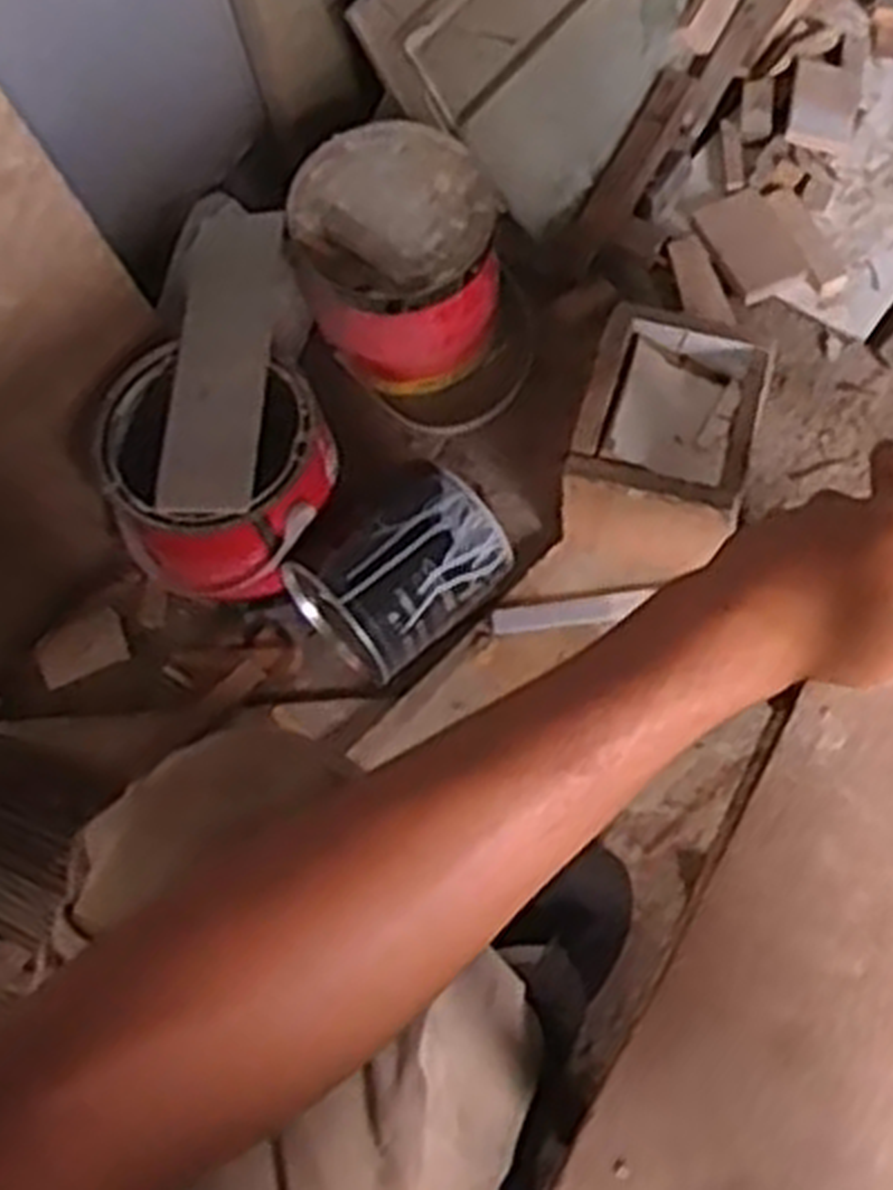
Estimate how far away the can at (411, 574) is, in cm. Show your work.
Endpoints: (316, 634), (482, 495)
Real span: about 15.3 cm
Span in pixels = sqrt((482 - 316)^2 + (634 - 495)^2) = 217 px
Focal length: about 1270 px
Depth = focal length * real span / span in pixels = 1270 * 15.3 / 217 = 89.5 cm
